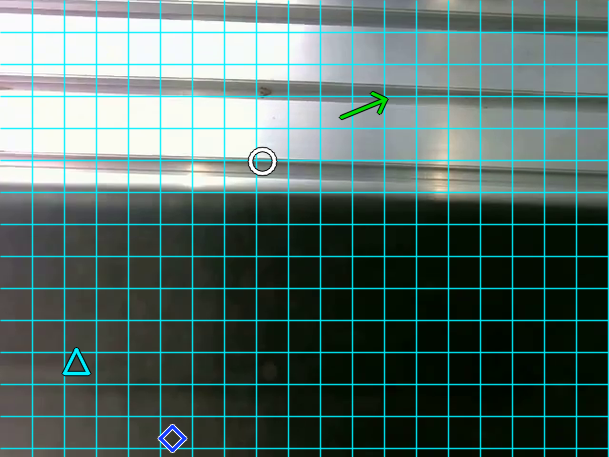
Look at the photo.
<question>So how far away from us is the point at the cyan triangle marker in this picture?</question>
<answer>0.156 m</answer>
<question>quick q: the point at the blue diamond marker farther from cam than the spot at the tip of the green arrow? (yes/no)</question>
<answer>no</answer>
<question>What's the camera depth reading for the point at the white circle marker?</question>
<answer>0.189 m</answer>
